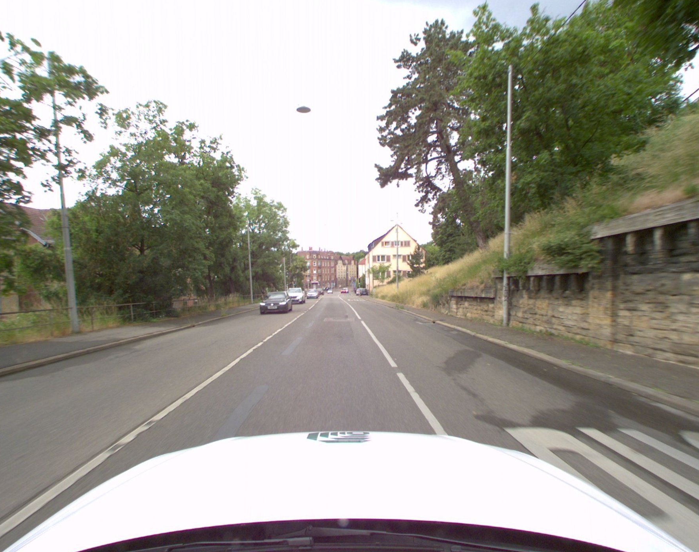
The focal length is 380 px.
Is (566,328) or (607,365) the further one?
(566,328)

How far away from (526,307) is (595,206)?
12.8ft

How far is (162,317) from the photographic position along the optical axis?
63.2 feet

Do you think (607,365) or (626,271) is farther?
(626,271)

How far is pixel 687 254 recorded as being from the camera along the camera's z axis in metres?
6.84

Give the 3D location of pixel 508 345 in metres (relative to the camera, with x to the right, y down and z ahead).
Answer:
(4.03, 1.76, 9.93)

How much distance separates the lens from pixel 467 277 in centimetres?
1741

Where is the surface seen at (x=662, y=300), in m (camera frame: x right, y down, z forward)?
(5.72, 0.45, 7.28)

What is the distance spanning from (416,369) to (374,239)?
69344mm

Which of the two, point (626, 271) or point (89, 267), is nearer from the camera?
point (626, 271)

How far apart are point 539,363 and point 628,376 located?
1739 mm

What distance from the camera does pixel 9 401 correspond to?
5342 mm

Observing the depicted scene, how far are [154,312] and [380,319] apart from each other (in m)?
11.7

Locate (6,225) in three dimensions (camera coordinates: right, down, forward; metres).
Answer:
(-8.71, -1.25, 9.32)

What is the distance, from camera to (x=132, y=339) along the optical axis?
12.0 m

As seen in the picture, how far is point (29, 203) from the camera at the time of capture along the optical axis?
37.3 ft

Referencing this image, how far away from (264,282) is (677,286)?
55.8 m

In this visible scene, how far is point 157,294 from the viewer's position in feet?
62.8

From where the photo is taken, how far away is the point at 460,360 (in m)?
8.09

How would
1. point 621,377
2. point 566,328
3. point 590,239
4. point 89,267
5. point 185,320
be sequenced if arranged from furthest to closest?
point 185,320, point 89,267, point 566,328, point 590,239, point 621,377

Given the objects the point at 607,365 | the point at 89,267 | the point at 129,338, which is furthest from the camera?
the point at 89,267

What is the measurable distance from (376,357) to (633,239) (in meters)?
5.52

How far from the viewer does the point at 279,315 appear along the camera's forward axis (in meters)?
22.6
